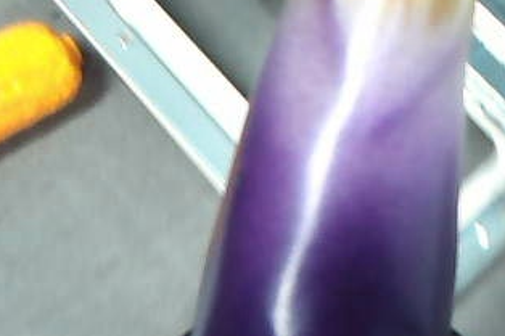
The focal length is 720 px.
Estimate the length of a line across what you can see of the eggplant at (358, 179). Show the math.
True size ~ 2.8 cm
Opposite edges: (232, 171), (457, 186)
Size in the image = sqrt((457 - 232)**2 + (186 - 171)**2) = 225 px
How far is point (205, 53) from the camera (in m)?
0.421
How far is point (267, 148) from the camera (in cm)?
8.7
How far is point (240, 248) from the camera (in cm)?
8.6
